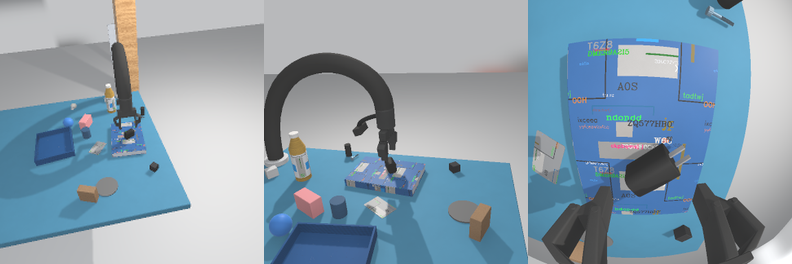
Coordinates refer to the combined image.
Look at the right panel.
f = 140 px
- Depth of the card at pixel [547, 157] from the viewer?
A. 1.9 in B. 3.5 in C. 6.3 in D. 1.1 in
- C
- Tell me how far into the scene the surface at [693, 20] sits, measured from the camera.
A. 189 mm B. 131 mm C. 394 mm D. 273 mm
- B
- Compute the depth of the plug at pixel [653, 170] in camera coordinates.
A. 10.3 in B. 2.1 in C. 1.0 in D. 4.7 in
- D
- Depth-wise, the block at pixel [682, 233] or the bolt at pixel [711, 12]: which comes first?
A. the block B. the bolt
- B
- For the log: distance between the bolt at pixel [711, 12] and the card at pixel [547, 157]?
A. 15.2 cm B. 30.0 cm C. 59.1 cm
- B
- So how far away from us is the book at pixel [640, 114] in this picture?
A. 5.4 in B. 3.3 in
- A
